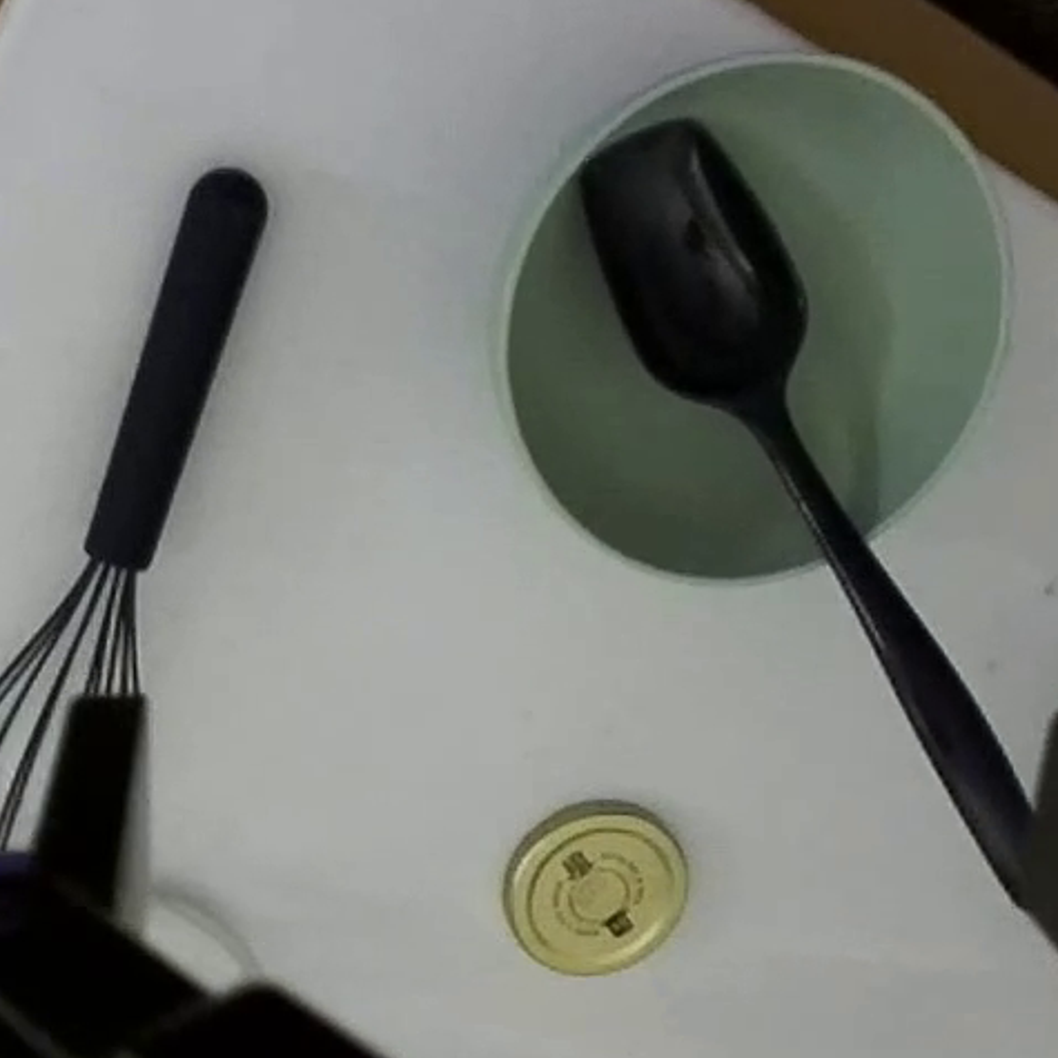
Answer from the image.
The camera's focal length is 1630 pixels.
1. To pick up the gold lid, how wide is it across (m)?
0.064 m
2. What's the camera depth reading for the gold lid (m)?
0.577 m
